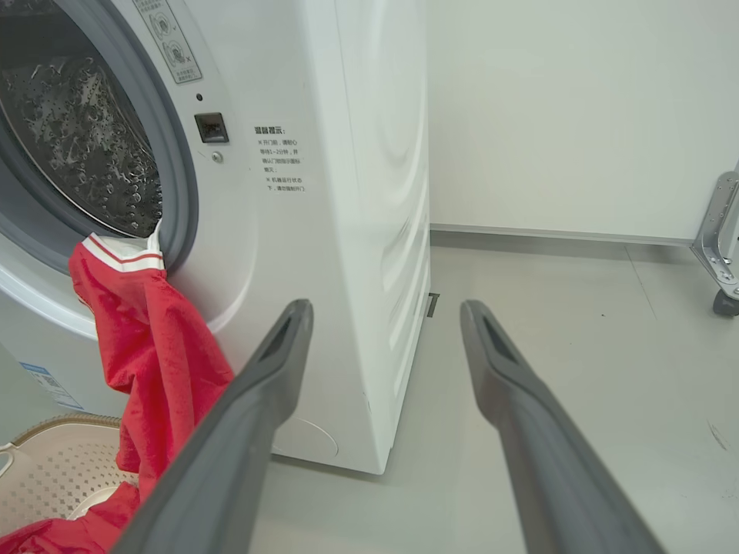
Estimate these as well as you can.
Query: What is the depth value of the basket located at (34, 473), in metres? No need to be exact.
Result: 0.44 metres
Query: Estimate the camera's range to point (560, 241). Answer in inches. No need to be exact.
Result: 38 inches
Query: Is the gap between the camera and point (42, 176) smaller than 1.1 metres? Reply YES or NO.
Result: YES
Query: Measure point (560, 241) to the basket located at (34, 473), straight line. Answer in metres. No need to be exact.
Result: 1.11 metres
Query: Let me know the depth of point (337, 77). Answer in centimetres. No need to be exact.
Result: 26 centimetres
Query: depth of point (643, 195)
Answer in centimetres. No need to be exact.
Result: 77 centimetres
